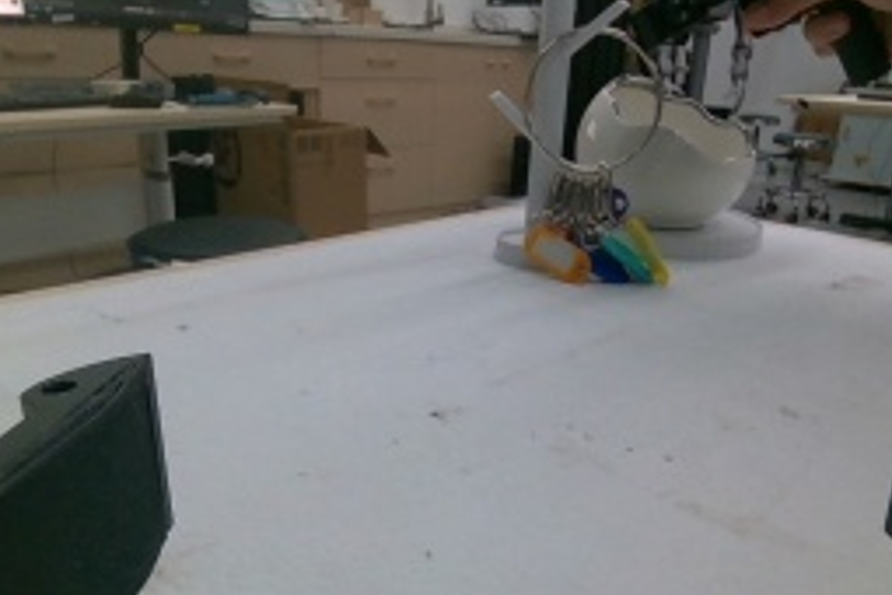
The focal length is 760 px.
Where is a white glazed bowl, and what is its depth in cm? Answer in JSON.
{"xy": [683, 180], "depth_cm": 54.3}
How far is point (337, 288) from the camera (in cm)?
45.1
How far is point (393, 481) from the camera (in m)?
0.255
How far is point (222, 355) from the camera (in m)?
0.349
